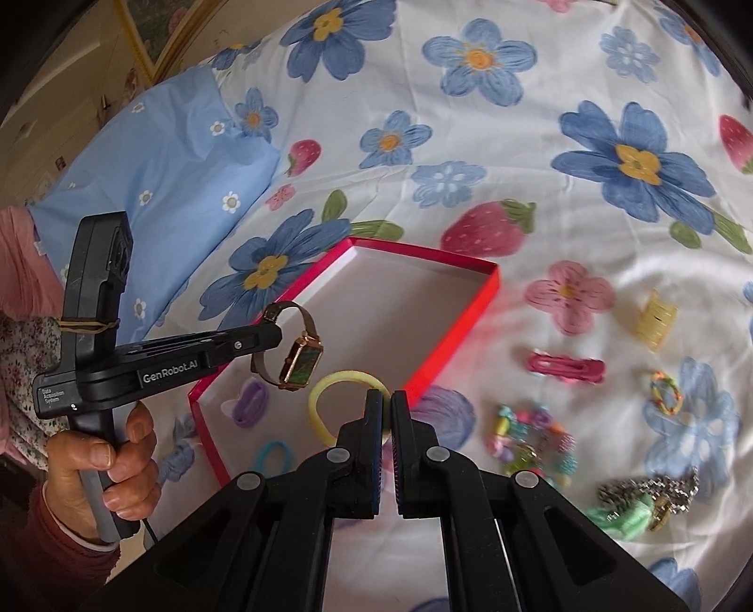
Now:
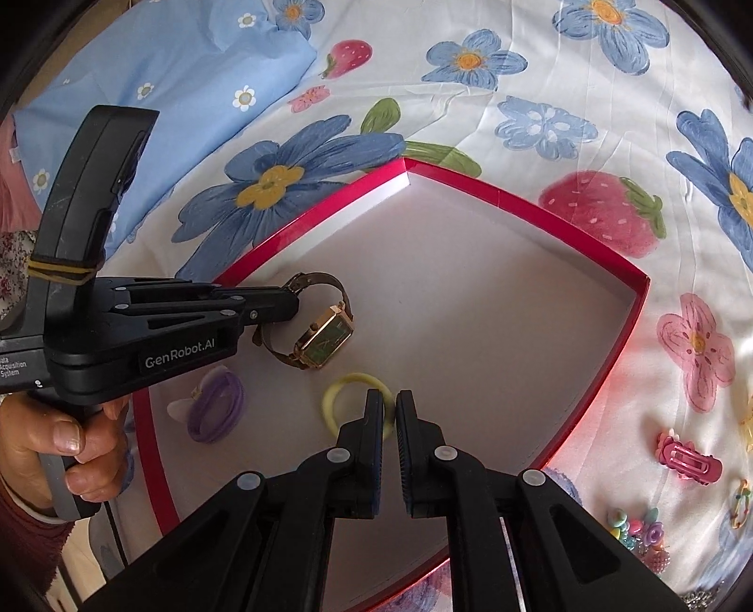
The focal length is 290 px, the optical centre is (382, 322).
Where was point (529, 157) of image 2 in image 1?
[437, 210]
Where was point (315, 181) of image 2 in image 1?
[296, 264]
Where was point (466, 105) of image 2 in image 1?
[390, 183]
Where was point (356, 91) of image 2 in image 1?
[315, 186]
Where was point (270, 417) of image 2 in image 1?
[285, 401]
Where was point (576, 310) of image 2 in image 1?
[455, 301]
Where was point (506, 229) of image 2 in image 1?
[413, 267]
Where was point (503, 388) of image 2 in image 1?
[409, 353]
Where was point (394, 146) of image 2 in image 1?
[344, 229]
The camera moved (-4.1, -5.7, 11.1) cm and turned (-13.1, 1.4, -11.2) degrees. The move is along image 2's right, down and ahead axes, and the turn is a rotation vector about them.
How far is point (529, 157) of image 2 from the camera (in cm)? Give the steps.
In image 1: (437, 210)
Lens distortion: too large to triangulate
Estimated depth ≈ 22.4 cm
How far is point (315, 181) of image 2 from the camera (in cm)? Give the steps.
In image 1: (296, 264)
Lens distortion: too large to triangulate
Estimated depth ≈ 25.6 cm
